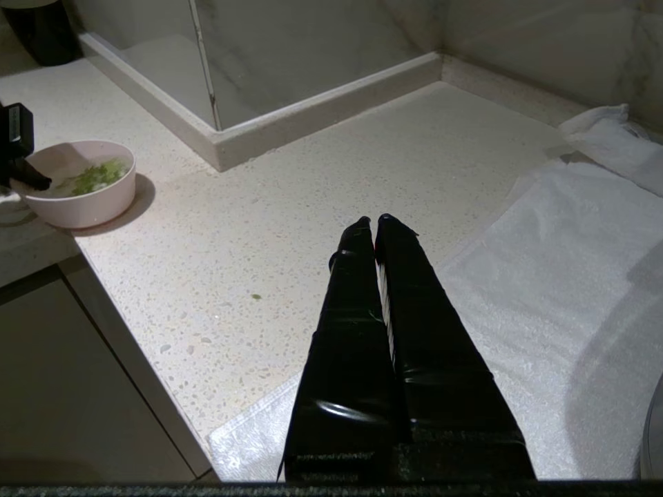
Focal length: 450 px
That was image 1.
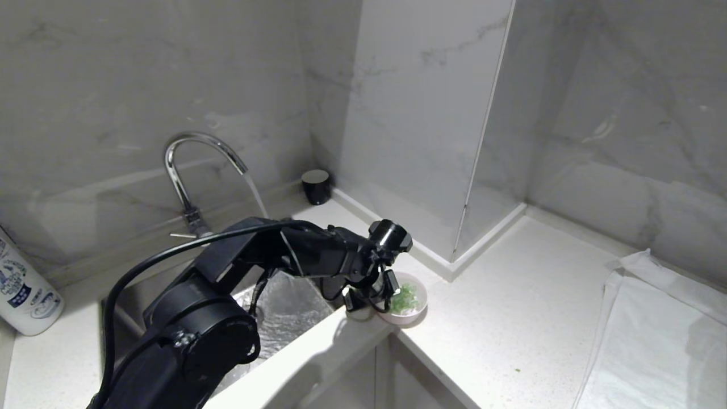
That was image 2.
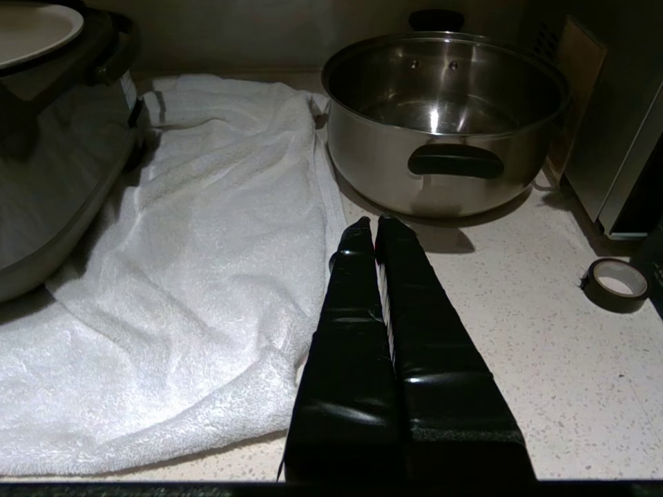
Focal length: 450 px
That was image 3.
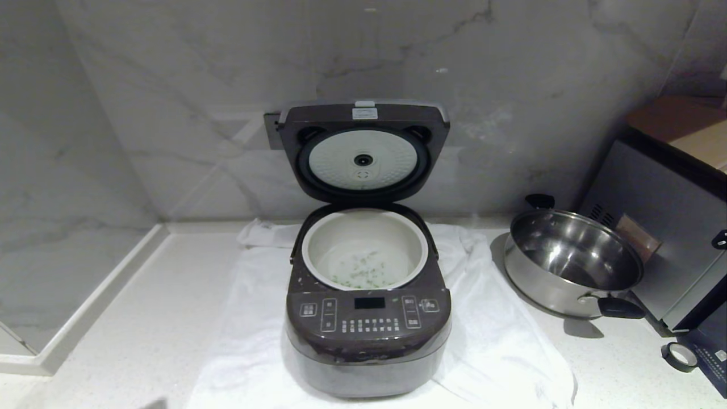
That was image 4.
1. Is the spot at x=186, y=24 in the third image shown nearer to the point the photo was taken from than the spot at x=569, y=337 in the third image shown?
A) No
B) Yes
A
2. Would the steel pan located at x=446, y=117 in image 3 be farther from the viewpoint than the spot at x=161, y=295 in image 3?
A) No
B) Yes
B
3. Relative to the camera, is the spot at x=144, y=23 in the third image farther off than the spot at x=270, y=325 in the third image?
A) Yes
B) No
A
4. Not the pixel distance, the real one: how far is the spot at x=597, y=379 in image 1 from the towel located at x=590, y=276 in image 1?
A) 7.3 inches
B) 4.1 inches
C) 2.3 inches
B
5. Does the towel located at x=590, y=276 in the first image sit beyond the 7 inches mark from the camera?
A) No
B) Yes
B
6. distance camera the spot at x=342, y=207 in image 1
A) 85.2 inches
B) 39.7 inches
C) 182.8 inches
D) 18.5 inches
D
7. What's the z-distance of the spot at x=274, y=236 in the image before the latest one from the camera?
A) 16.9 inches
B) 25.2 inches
A
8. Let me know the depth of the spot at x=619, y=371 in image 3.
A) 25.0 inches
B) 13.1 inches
B
